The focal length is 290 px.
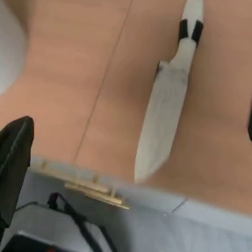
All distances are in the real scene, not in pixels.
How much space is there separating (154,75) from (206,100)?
7.9 centimetres

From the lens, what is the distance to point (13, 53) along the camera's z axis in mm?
387

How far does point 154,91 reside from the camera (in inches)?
14.86

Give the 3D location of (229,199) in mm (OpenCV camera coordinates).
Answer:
(121, 86, 339)

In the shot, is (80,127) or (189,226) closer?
(80,127)

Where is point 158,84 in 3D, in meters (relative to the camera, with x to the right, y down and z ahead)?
(0.042, -0.054, 0.378)

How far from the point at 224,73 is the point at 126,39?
0.145 m

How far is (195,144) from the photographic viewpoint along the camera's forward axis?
36.2cm

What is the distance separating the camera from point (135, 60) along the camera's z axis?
409 millimetres

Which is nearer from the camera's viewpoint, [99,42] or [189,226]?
[99,42]

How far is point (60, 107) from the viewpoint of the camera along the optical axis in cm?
39.2

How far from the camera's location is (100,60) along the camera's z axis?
0.413 meters

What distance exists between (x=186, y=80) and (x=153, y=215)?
31.89 inches

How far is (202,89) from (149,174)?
0.136 m

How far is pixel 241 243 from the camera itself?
3.377 ft

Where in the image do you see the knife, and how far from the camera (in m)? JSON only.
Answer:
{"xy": [168, 104], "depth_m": 0.365}

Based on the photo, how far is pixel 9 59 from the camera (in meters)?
0.384

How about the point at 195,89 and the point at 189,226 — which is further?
the point at 189,226
